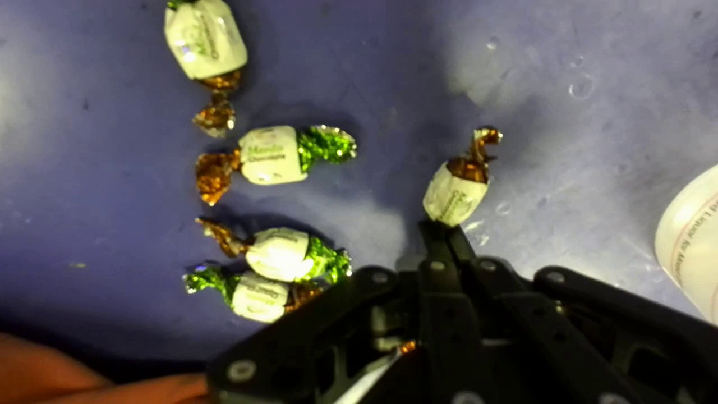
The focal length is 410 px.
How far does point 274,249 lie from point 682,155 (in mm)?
165

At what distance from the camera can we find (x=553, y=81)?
0.145 metres

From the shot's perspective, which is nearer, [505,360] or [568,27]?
[505,360]

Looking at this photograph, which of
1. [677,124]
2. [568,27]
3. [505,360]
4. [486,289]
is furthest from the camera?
[677,124]

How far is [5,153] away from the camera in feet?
0.478

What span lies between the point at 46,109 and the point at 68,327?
0.104 m

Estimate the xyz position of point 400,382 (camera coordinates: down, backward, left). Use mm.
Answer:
(37, -84, -8)

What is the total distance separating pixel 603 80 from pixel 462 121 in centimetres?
5.1

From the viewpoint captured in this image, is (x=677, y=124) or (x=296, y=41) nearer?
(x=296, y=41)

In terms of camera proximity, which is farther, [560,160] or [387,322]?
[560,160]

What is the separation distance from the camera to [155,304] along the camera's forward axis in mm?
183

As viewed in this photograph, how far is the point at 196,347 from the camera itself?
19.8 centimetres

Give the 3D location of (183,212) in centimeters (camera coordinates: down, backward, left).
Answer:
(0.4, -16.1, 7.0)

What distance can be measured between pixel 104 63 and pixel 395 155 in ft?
0.333

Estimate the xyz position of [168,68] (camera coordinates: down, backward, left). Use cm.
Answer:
(-4.4, -13.4, 6.4)

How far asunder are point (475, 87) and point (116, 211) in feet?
0.467

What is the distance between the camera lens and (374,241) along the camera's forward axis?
173mm

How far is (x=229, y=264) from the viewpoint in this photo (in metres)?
0.174

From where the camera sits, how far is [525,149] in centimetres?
15.7

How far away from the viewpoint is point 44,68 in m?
0.132

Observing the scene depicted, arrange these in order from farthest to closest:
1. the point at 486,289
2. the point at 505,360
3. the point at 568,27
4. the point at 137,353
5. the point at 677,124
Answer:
1. the point at 137,353
2. the point at 677,124
3. the point at 568,27
4. the point at 486,289
5. the point at 505,360

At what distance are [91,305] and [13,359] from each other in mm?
33

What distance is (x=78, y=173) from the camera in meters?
0.151
